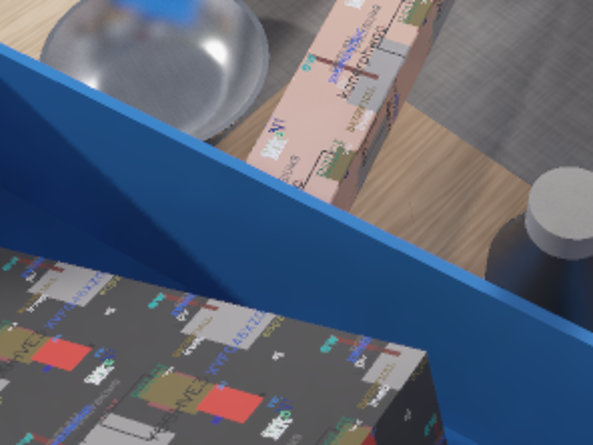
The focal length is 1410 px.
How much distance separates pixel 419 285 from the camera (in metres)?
0.512

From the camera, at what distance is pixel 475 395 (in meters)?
0.554

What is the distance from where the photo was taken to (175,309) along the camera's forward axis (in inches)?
19.68

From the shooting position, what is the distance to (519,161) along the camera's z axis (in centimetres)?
66.6

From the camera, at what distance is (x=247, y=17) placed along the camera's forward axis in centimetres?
68.4

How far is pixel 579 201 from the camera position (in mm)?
487

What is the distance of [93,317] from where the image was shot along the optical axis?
507mm

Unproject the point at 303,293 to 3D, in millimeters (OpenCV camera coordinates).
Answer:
(3, 28, 570)

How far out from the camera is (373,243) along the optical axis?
50.7 cm

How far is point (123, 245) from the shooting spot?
63.5 centimetres
